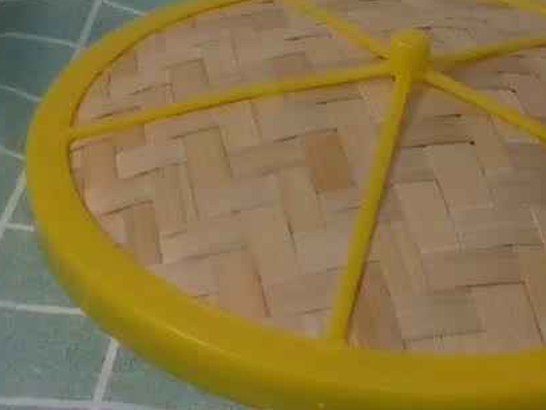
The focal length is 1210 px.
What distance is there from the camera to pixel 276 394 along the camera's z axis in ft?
1.088

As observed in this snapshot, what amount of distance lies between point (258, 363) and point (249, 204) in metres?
0.062

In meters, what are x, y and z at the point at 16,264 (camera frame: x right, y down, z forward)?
(-0.082, 0.019, 0.388)

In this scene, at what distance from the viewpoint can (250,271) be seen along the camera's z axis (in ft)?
1.167

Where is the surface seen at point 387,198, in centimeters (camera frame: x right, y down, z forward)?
(3.5, -0.2, 37.1)

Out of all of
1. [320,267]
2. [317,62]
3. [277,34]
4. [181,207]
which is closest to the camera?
[320,267]

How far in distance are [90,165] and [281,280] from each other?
0.294 ft

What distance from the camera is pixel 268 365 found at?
1.083ft

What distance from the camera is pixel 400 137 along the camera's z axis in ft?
1.283

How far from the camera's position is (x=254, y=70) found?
17.13 inches

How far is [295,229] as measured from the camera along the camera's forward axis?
36.5 centimetres

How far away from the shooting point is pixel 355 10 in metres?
0.485

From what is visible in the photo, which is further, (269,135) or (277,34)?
(277,34)

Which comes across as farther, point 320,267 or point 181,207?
point 181,207

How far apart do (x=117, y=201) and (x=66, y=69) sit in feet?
0.320

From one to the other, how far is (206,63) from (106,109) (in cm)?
4.2

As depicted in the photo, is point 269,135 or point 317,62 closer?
point 269,135

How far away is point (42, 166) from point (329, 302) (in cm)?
12.0

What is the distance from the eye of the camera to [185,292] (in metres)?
0.351

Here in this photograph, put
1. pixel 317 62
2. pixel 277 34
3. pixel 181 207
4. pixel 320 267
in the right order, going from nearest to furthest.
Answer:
pixel 320 267, pixel 181 207, pixel 317 62, pixel 277 34

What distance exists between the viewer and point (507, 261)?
35.6 centimetres

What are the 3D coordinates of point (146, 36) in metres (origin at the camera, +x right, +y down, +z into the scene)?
(-0.050, -0.067, 0.482)

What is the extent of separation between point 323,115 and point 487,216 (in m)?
0.069
